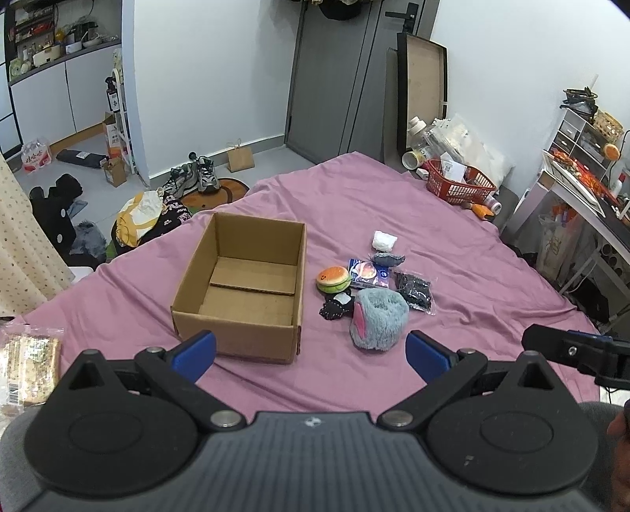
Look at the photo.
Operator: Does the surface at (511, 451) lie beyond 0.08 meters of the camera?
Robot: no
